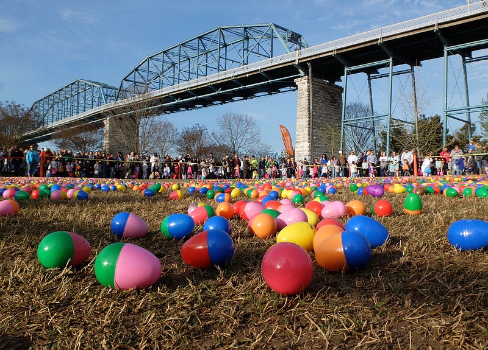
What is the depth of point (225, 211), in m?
4.301
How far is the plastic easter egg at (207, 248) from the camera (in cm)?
239.1
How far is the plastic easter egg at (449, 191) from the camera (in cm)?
650.0
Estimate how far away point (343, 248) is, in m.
2.285
